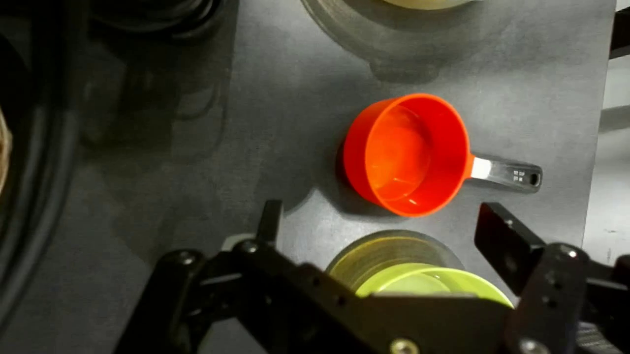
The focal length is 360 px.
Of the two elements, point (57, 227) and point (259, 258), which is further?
point (57, 227)

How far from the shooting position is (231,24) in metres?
0.243

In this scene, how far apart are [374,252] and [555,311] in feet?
0.597

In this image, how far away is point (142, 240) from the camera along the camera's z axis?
0.817 feet

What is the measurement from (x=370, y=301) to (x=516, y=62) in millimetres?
248

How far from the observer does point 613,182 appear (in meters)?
1.307

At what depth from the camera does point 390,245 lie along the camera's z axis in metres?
0.263

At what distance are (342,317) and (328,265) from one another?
18.5 cm

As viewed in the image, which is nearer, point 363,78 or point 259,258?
point 259,258

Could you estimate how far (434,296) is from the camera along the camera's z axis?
0.097 metres

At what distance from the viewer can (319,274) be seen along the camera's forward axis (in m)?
0.095

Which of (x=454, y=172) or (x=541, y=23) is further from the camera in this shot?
(x=541, y=23)

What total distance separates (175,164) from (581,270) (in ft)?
0.741

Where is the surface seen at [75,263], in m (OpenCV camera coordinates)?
(-0.164, 0.059, 0.247)

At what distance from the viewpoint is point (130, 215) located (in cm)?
24.7

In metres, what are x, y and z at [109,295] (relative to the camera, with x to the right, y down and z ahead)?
(-0.143, 0.082, 0.250)

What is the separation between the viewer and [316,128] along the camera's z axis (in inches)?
9.95

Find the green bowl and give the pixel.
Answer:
(418,280)
